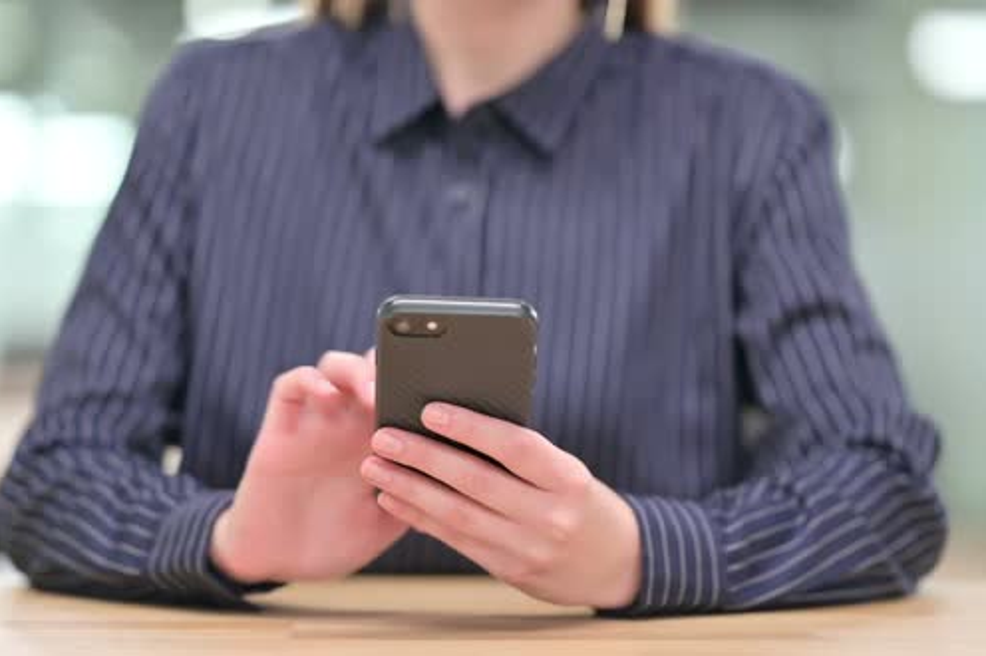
| the shirt cuff at (193, 555) → the shirt collar at (515, 104) length | 0.35 m |
| range the smartphone at (454, 358) to the striped shirt at (527, 213) | 0.31 m |
| viewer distance to the shirt cuff at (193, 555) | 1.18 m |
| Euclidean the surface at (831, 382)–the surface at (698, 205) | 0.14 m |
| the surface at (698, 205) camera range | 1.37 m |
